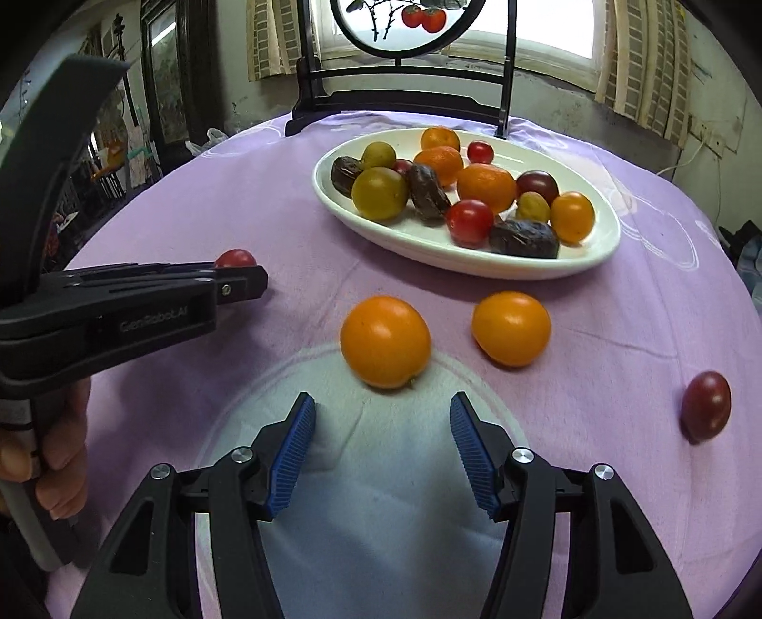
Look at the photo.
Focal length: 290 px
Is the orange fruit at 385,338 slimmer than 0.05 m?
yep

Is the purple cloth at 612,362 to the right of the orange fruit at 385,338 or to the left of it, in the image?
right

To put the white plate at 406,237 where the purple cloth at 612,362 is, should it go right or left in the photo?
right

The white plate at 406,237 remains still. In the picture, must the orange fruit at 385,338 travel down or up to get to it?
up

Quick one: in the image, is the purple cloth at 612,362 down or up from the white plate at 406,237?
down

